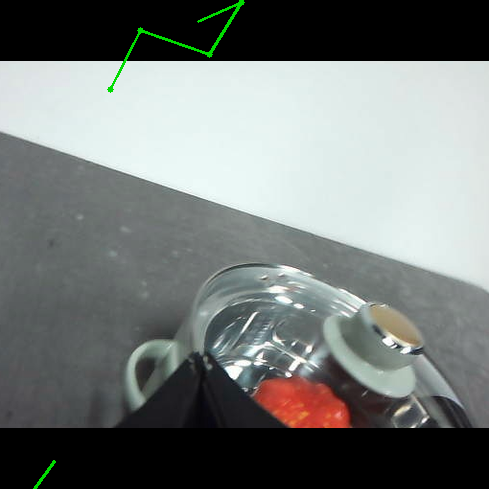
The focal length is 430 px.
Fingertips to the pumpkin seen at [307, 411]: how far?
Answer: 0.21 m
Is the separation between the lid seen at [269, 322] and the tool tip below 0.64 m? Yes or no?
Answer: Yes
